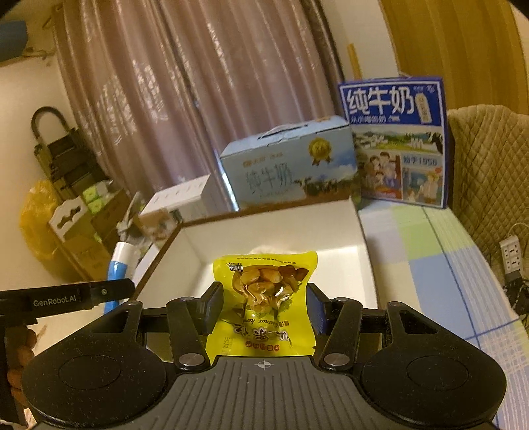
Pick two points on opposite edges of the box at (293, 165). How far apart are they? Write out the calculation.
Real span ≈ 27.4 cm
Edge pixels: (226, 175), (355, 157)
Apparent span = √((355 − 226)² + (175 − 157)²) = 130 px
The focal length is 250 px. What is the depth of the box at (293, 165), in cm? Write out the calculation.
Depth = focal length × real span ÷ apparent span = 250 × 27.4 ÷ 130 = 52.7 cm
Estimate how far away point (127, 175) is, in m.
1.608
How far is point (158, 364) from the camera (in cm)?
5.2
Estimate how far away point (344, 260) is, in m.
0.434
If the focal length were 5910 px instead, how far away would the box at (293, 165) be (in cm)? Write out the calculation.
Depth = focal length × real span ÷ apparent span = 5910 × 27.4 ÷ 130 = 1245.6 cm
